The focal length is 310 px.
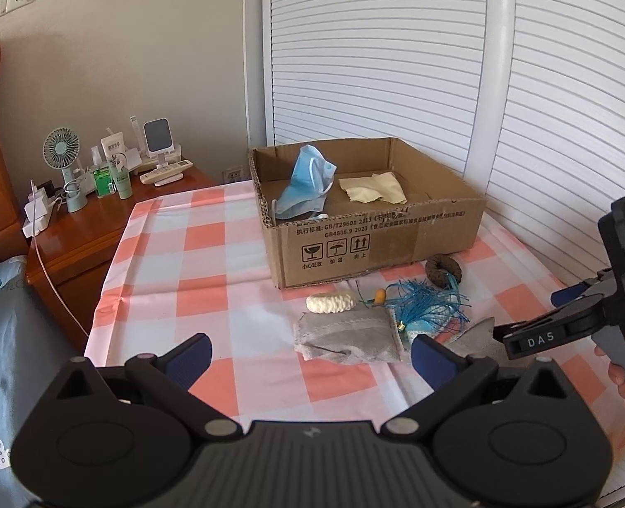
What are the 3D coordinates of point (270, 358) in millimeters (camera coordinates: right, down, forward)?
(-36, 89, 252)

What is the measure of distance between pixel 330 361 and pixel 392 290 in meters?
0.109

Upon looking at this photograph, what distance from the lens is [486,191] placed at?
48.3 centimetres

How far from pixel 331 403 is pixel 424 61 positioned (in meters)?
0.611

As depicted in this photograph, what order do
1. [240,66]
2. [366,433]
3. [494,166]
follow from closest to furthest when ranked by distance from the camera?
[366,433] → [494,166] → [240,66]

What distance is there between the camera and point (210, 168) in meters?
1.036

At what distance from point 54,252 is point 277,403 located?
1.869ft

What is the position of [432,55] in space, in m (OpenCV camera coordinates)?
(0.234, -0.390, 0.480)

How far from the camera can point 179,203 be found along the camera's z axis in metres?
0.472

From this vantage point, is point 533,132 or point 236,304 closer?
point 236,304

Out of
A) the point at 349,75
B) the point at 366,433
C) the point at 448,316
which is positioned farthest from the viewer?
the point at 349,75

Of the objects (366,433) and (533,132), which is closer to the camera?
(366,433)

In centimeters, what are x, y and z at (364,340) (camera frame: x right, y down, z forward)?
(4.2, 6.9, 23.9)

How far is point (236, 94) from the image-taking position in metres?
0.942

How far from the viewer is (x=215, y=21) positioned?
0.748m

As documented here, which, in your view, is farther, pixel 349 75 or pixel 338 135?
pixel 338 135

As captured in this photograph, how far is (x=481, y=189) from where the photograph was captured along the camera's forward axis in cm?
48.7

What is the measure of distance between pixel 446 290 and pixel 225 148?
0.948 meters

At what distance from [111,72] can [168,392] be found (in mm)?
973

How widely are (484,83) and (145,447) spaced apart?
570 mm

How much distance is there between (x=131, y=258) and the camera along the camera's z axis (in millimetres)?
350

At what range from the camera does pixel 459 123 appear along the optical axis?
506mm

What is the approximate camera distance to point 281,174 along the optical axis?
498 millimetres
